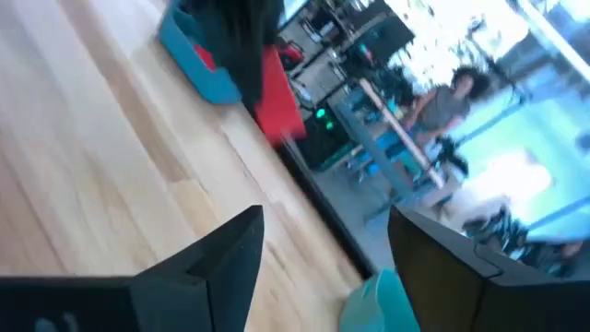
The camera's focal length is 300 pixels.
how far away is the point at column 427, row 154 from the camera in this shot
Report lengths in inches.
approximately 114.2 in
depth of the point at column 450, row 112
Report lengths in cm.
approximately 293.0 cm
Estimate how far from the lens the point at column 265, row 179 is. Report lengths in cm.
approximately 40.3 cm
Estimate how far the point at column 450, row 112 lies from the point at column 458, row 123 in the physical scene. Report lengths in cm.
approximately 14.7 cm
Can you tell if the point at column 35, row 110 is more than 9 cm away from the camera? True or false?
true
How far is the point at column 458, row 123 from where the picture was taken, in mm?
approximately 2973 mm
